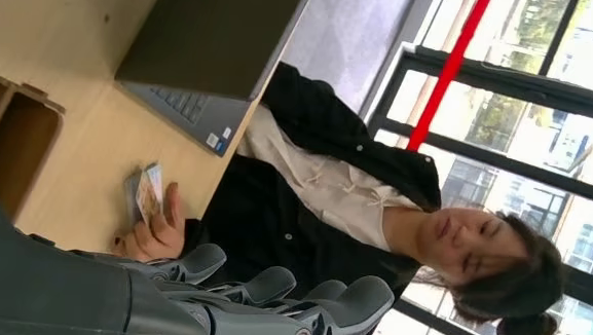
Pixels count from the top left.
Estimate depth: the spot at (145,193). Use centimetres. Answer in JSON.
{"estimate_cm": 53.0}
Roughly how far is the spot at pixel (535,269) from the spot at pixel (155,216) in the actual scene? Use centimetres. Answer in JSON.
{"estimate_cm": 56.0}
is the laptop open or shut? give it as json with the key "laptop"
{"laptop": "open"}
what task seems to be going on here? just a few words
handing over a small card, it seems
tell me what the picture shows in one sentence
a sideways view of a person in a black jacket and white top sitting at a wooden desk with a laptop, holding something small and flat near dark robot fingers, with big windows behind.
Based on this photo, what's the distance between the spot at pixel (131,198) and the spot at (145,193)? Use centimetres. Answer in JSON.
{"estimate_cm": 1.9}
